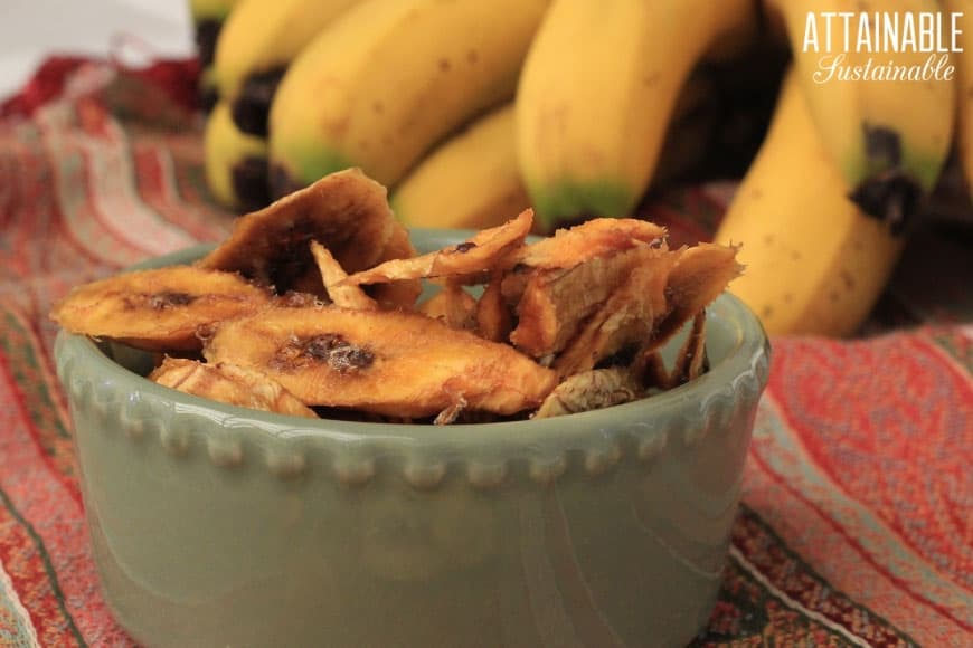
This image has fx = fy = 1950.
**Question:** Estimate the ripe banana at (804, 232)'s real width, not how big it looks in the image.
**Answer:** Approximately 3.9 cm.

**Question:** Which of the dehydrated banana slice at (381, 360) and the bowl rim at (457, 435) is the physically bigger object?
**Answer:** The bowl rim.

